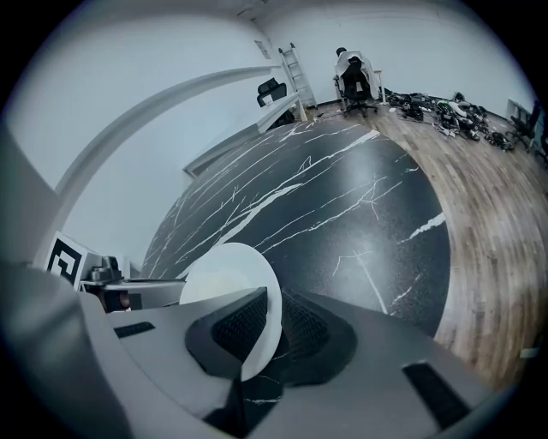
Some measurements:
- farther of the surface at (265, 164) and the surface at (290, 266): the surface at (265, 164)
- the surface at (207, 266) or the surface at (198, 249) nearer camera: the surface at (207, 266)
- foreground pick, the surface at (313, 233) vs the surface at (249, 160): the surface at (313, 233)
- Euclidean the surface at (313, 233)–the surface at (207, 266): 13.6 cm
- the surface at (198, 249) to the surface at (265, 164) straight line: 22.6 cm
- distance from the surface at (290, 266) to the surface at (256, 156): 31.8 cm
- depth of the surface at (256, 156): 33.5 cm
